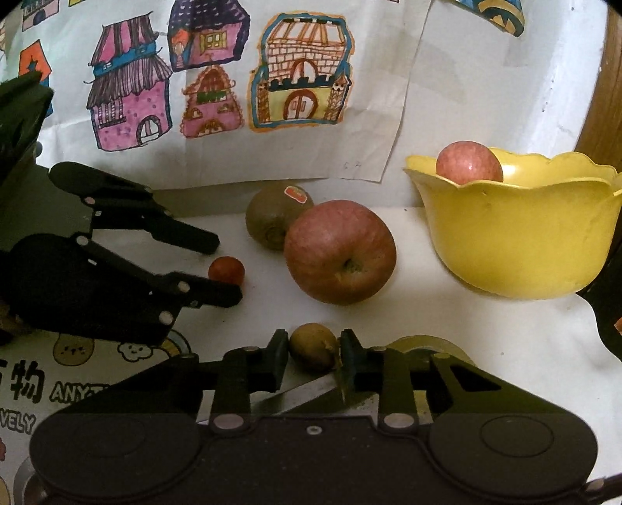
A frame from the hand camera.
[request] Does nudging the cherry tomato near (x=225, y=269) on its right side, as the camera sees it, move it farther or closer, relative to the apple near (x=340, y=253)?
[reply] farther
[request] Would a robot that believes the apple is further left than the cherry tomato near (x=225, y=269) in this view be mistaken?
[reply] yes
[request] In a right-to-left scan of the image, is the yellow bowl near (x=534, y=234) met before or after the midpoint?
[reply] before
